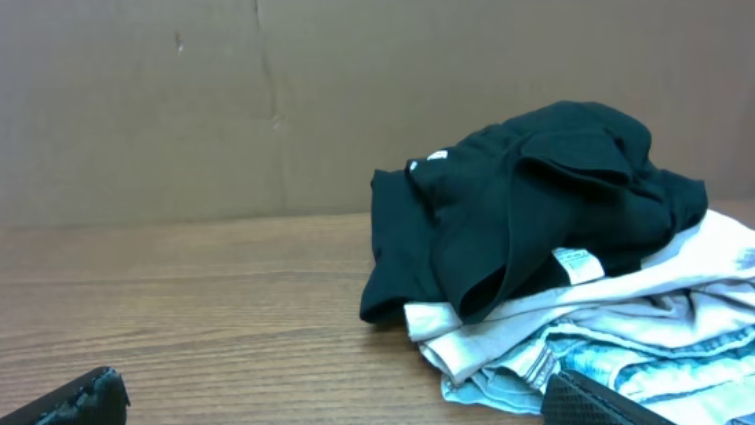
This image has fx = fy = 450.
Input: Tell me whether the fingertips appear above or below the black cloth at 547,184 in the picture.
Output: below
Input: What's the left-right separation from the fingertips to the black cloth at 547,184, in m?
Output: right 0.14 m
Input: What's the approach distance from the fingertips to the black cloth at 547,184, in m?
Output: approximately 0.21 m
